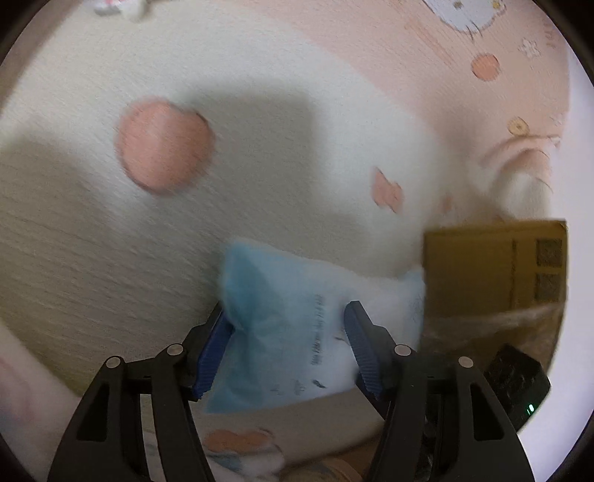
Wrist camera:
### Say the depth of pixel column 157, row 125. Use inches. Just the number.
3.7

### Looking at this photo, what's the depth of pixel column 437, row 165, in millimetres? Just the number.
281

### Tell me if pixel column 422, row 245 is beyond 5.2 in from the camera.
Yes.

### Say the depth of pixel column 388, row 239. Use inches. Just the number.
8.0

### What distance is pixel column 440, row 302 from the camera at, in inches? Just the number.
8.7

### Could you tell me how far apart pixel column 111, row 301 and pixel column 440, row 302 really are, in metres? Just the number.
0.297

